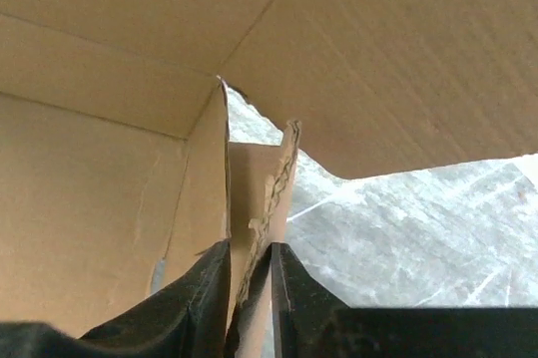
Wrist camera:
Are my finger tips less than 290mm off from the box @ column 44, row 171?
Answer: Yes
